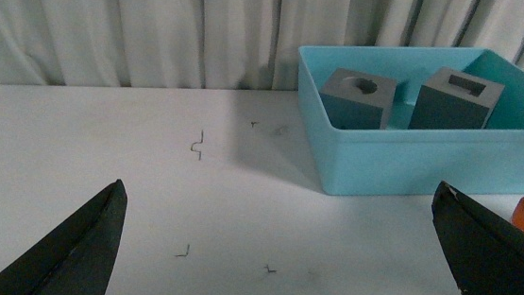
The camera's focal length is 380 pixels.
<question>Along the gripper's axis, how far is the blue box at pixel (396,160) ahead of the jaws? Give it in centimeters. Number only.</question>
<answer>25.7</answer>
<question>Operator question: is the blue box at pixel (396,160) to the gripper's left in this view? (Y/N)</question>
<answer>N</answer>
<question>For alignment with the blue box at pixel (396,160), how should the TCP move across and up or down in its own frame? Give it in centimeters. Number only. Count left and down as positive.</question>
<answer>[-16.9, 19.4]</answer>
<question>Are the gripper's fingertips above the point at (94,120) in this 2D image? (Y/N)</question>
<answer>N</answer>
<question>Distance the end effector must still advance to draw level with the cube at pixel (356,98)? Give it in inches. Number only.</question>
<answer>13.9</answer>
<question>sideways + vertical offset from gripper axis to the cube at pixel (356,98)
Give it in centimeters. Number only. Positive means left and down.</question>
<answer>[-14.7, 16.8]</answer>
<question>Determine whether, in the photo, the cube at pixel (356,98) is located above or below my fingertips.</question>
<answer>above</answer>
